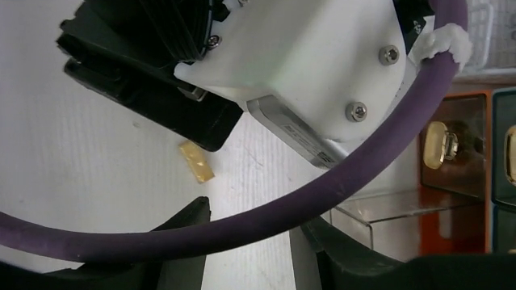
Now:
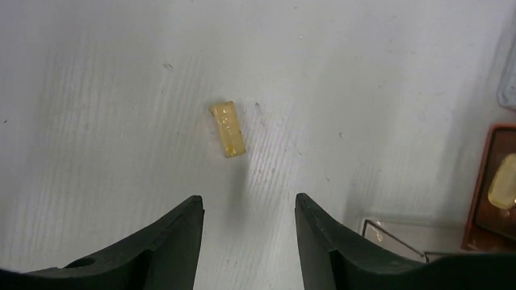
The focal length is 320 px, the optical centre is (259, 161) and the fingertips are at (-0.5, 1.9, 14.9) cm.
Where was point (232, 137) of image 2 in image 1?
[200, 166]
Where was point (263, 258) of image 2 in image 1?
[254, 255]
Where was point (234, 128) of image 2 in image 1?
[201, 159]
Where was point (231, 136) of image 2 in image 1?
[200, 166]
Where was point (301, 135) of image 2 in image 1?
[258, 149]
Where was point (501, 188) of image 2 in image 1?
[430, 154]
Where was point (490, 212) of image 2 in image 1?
[431, 173]
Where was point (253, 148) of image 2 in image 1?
[221, 171]
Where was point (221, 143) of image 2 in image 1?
[194, 173]
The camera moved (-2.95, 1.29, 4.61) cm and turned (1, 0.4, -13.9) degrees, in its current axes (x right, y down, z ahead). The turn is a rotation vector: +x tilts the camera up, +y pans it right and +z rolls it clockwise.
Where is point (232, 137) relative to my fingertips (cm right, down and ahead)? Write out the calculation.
In image 1: (200, 166)
Lens distortion: small
Corrected for the turn = (200, 166) rotated by (-1, -0.4, 13.9) degrees = (198, 157)
Disparity in x = 198 − 232 = -34 px
Pixels from centre = 198 − 259 = -61 px
Depth = (focal length × move right − pixels from centre × move ahead) ÷ disparity = (320 × (-2.95) − (-61) × 4.61) ÷ (-34) = (-944 − (-281.21)) ÷ (-34) = -662.79 ÷ (-34) = 19.5 cm
Right of the camera = (x − centre x) × depth ÷ focal length = (232 − 259) × 19.5 ÷ 320 = -1.6 cm
Down from the camera = (y − centre y) × depth ÷ focal length = (137 − 161) × 19.5 ÷ 320 = -1.5 cm
Offset = (right, down, depth) − fingertips = (-1.6, -1.5, 19.5) − (-0.5, 1.9, 14.9) = (-1.1, -3.4, 4.6) cm
Between the fingers? no
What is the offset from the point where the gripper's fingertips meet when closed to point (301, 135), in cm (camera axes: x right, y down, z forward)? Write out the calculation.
In image 1: (258, 149)
Lens distortion: small
Corrected for the turn = (258, 149) rotated by (-1, -0.4, 13.9) degrees = (258, 154)
Disparity in x = 258 − 301 = -43 px
Pixels from centre = 258 − 259 = -1 px
Depth = (focal length × move right − pixels from centre × move ahead) ÷ disparity = (320 × (-2.95) − (-1) × 4.61) ÷ (-43) = (-944 − (-4.61)) ÷ (-43) = -939.39 ÷ (-43) = 21.8 cm
Right of the camera = (x − centre x) × depth ÷ focal length = (301 − 259) × 21.8 ÷ 320 = 2.9 cm
Down from the camera = (y − centre y) × depth ÷ focal length = (135 − 161) × 21.8 ÷ 320 = -1.8 cm
Offset = (right, down, depth) − fingertips = (2.9, -1.8, 21.8) − (-0.5, 1.9, 14.9) = (3.4, -3.7, 6.9) cm
Between the fingers? no
